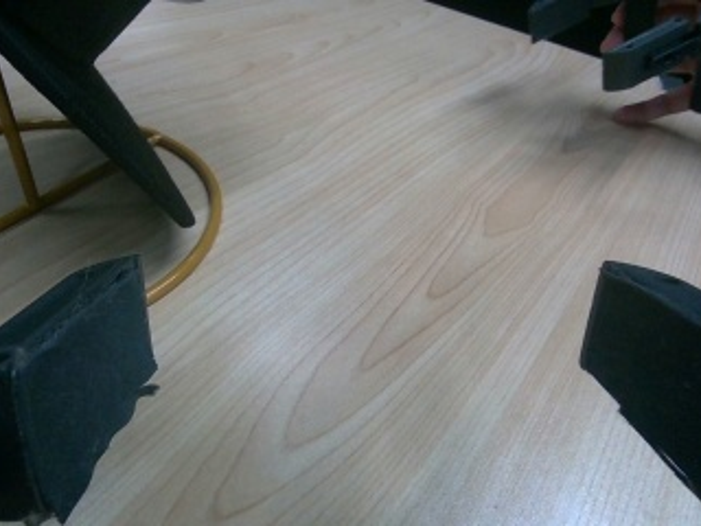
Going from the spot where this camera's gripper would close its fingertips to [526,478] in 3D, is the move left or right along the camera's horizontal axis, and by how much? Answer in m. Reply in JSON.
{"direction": "right", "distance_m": 0.052}

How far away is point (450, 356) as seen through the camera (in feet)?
0.59

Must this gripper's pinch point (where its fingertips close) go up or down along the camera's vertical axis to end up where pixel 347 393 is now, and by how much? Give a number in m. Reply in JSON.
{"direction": "down", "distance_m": 0.037}

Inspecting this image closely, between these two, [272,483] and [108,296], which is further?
[272,483]

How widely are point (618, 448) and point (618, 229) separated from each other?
0.14 metres

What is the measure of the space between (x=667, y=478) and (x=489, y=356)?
6.5cm

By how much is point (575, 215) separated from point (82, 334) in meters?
0.26

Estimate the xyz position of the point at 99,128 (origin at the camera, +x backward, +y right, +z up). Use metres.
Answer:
(-0.113, -0.062, 0.033)

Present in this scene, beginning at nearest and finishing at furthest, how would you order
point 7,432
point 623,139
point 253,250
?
point 7,432 → point 253,250 → point 623,139

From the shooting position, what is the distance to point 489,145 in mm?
315

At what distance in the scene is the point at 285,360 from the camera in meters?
0.17

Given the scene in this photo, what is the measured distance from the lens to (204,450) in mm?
138

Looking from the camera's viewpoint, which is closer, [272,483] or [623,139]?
[272,483]

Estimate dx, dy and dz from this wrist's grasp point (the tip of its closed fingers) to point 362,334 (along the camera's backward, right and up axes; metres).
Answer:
(-0.067, 0.002, -0.019)

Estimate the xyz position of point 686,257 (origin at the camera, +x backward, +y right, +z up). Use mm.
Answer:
(-254, 173, 3)

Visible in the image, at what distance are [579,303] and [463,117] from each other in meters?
0.18

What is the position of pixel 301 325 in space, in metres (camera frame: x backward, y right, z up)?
(-0.180, -0.019, -0.024)

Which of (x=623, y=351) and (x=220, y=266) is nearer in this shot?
(x=623, y=351)

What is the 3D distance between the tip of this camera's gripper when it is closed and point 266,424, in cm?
6.2

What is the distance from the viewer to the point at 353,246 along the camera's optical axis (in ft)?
0.72

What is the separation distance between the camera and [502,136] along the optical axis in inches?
12.95

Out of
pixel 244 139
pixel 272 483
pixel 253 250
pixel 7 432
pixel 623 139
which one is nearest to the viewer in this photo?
pixel 7 432

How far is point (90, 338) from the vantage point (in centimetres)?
6.9

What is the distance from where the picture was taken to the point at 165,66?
33.4cm

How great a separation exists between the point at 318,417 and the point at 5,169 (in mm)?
195

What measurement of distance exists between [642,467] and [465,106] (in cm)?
27.0

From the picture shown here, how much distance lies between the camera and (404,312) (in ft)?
0.63
